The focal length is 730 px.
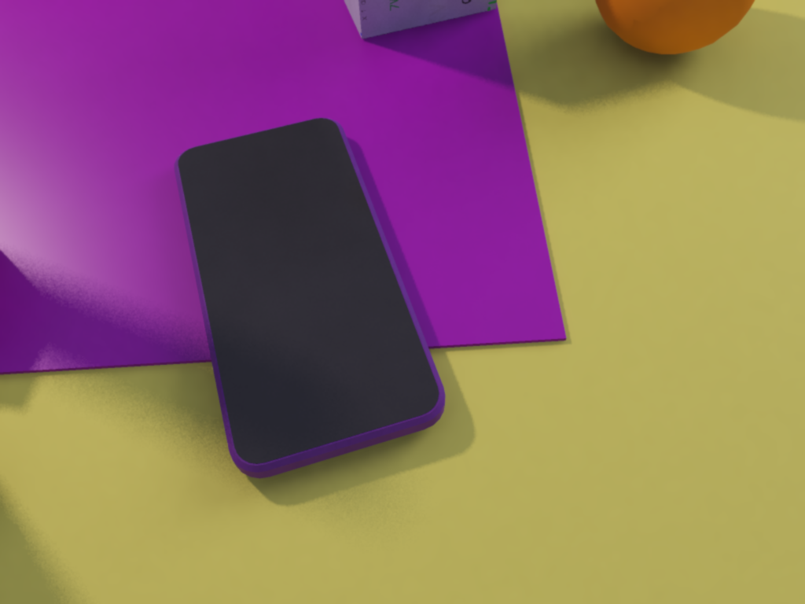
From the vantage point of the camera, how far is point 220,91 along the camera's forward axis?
31.9cm

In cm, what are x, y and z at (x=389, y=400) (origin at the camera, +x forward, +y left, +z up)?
(22.6, 0.4, -3.0)

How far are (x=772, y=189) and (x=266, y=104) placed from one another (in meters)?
0.21

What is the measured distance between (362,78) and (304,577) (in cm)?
21.0

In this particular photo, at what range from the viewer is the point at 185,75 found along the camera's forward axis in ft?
1.07

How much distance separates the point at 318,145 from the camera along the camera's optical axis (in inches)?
11.33

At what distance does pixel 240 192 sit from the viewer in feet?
0.90

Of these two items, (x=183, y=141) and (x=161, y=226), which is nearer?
(x=161, y=226)

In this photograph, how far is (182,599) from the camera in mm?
205

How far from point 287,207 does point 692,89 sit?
0.595ft

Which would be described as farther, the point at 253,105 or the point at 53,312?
the point at 253,105

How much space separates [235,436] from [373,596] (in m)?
0.06

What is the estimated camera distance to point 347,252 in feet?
0.85

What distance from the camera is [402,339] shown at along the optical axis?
0.780 feet

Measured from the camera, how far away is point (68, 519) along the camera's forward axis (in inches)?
8.58

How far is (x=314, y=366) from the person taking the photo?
23.3 centimetres

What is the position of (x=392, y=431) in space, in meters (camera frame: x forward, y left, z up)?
(0.222, 0.003, -0.039)

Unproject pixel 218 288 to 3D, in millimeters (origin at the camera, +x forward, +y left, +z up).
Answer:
(251, 63, 5)

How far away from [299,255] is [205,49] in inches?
5.38

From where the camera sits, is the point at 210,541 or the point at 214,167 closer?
the point at 210,541

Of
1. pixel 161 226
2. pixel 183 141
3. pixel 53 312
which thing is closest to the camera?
pixel 53 312

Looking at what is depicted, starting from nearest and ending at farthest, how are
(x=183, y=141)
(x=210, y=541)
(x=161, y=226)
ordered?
(x=210, y=541) → (x=161, y=226) → (x=183, y=141)

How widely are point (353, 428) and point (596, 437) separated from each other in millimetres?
75
